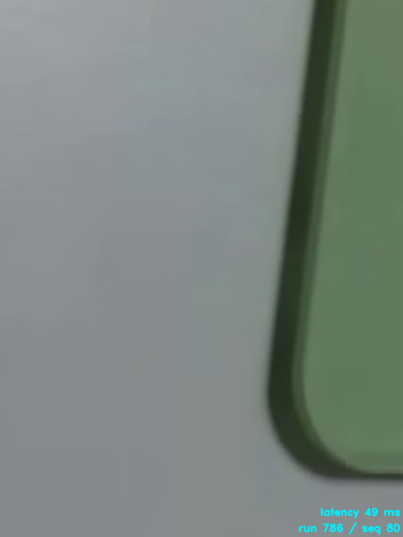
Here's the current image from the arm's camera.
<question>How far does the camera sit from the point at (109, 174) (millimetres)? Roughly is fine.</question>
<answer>325 millimetres</answer>
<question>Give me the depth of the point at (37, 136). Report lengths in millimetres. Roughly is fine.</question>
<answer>317 millimetres</answer>
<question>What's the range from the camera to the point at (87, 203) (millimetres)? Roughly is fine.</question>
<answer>323 millimetres</answer>
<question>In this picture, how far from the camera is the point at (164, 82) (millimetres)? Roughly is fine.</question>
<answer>330 millimetres</answer>
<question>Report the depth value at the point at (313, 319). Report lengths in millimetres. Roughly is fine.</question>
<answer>347 millimetres</answer>
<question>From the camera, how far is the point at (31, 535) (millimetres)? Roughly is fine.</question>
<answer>321 millimetres</answer>
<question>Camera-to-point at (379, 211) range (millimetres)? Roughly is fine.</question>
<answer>353 millimetres</answer>
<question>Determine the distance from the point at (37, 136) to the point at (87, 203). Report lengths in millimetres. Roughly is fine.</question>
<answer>25 millimetres</answer>
